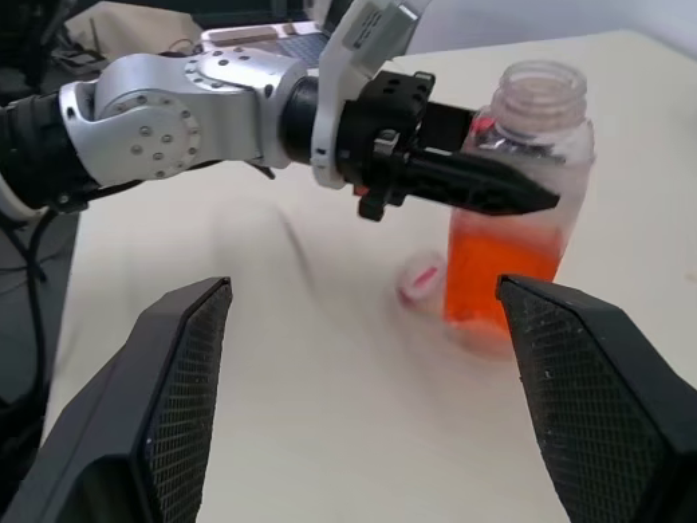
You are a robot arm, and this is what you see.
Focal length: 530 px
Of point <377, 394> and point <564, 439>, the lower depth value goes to point <564, 439>.
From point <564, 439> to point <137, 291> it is 0.35 m.
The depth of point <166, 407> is 0.06 m.
